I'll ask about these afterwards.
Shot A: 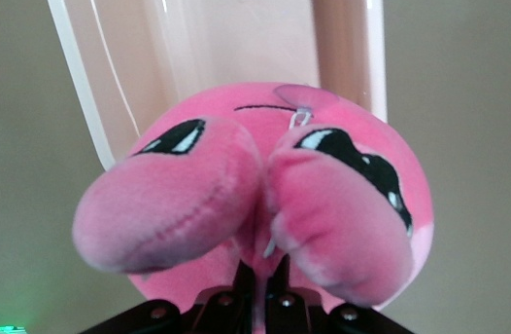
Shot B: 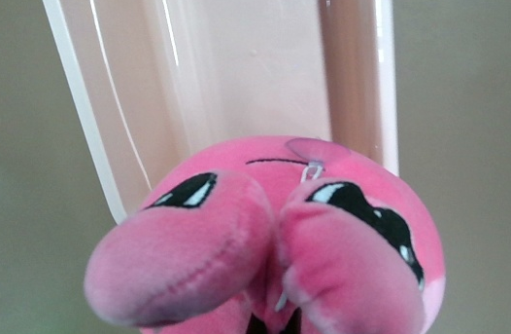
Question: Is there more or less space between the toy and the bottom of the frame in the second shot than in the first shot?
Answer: Less.

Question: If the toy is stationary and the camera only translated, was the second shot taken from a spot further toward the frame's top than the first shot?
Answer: Yes.

